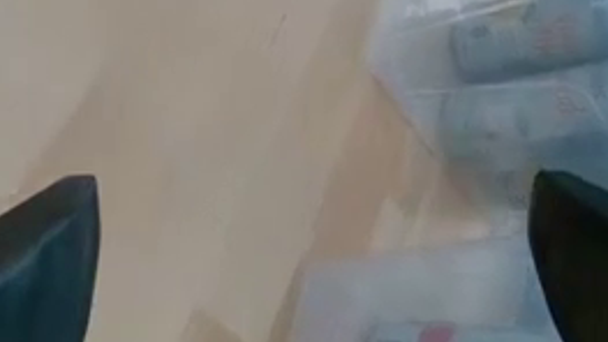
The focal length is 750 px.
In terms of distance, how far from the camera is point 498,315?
0.344 meters

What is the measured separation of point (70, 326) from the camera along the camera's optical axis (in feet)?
0.309

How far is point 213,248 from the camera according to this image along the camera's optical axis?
1.045 feet

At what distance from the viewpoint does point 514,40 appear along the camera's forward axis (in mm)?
472

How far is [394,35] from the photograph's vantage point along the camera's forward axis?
0.460 m

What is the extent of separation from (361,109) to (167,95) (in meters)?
0.149

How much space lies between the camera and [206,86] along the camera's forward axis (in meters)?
0.324

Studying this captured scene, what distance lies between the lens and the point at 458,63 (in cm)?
50.7

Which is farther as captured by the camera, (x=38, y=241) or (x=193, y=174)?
(x=193, y=174)

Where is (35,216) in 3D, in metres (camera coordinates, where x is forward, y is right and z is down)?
(0.089, -0.032, 0.005)

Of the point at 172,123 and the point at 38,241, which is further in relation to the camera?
the point at 172,123

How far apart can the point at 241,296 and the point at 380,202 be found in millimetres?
127

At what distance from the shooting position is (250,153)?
0.343 m

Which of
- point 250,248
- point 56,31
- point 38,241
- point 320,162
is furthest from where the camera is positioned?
point 320,162

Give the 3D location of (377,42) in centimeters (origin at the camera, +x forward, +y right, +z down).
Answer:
(44.5, 4.3, -7.6)

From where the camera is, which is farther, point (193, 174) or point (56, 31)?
point (193, 174)

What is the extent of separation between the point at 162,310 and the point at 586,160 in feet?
0.895

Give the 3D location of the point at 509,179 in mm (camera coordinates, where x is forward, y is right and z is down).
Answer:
(498, 131, 4)

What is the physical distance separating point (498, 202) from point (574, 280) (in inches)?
17.14

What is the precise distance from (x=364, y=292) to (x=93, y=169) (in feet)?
0.586

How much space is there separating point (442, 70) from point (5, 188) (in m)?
0.331

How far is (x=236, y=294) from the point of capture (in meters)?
0.328

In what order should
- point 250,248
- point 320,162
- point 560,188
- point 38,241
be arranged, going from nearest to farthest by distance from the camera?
point 38,241 < point 560,188 < point 250,248 < point 320,162
